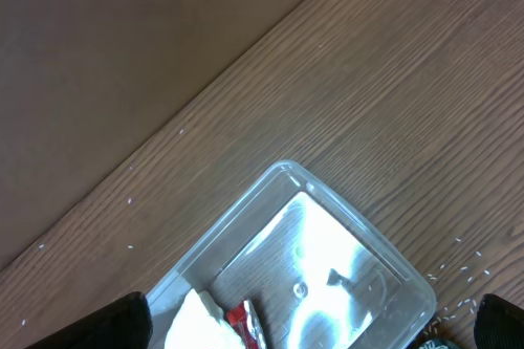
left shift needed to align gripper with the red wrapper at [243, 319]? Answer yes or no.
yes
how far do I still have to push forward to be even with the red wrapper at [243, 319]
7.6 in or so.
